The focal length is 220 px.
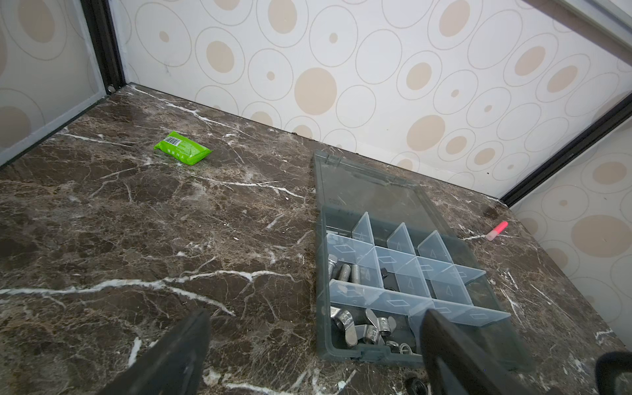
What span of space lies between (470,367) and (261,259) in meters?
0.278

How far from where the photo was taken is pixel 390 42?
487mm

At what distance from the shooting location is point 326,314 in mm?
248

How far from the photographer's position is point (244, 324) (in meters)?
0.255

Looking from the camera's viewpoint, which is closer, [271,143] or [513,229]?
[271,143]

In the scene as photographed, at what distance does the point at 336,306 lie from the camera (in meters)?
0.301

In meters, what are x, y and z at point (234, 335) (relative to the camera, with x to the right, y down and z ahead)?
(-0.087, 0.143, 0.245)

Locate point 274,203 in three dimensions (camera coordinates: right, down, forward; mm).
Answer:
(-69, 11, 392)

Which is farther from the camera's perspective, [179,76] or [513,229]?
[513,229]

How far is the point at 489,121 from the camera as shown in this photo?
61.4 centimetres

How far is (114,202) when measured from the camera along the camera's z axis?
0.296 meters

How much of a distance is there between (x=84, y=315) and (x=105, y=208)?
127 millimetres

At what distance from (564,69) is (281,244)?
2.491ft

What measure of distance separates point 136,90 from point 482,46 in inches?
29.95

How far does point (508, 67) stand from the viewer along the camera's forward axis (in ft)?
1.721

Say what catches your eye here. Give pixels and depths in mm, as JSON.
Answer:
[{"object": "grey organizer box", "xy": [341, 354], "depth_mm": 225}]

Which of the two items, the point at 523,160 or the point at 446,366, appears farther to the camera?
the point at 523,160

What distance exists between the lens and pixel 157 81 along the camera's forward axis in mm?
515
